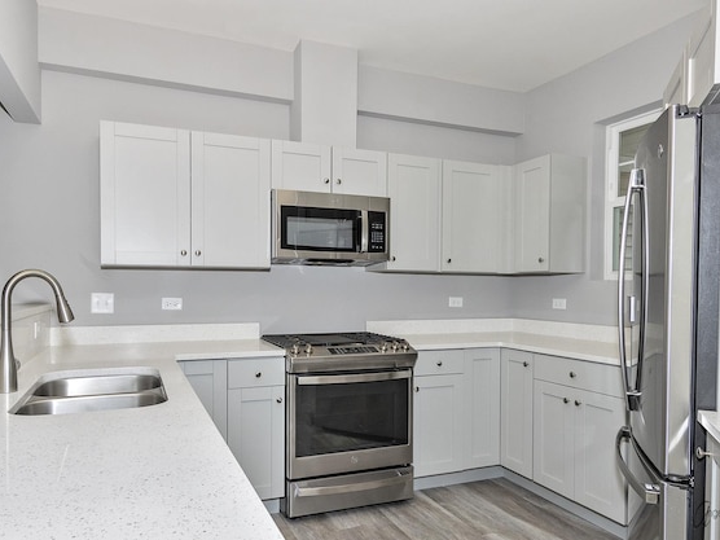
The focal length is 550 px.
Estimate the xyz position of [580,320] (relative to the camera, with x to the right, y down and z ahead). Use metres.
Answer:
(1.47, 0.34, 3.62)

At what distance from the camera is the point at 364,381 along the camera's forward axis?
10.1ft

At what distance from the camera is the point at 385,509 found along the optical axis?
10.2ft

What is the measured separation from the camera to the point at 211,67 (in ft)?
10.9

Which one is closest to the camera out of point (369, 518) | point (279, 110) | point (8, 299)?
point (8, 299)

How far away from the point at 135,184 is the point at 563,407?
8.69 ft

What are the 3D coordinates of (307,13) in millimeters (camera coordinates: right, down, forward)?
(-289, -1418, 3030)

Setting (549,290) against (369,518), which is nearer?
(369,518)

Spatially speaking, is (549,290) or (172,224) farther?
(549,290)

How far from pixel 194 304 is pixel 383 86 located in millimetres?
1943

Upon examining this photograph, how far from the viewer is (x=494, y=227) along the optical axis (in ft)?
12.6

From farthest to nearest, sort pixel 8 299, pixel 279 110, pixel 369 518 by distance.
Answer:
pixel 279 110 > pixel 369 518 > pixel 8 299

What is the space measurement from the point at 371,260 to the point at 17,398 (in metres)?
2.08

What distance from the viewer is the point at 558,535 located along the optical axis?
279 centimetres

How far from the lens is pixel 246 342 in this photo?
10.7ft

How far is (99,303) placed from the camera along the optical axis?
10.4 feet

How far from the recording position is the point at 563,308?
12.4 ft

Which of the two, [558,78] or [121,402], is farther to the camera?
[558,78]

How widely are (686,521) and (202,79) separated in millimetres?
3198

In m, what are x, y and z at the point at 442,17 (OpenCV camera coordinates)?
(0.46, -1.41, 3.05)

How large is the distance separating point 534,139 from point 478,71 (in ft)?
2.28

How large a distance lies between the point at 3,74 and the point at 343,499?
103 inches

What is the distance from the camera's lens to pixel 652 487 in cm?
183
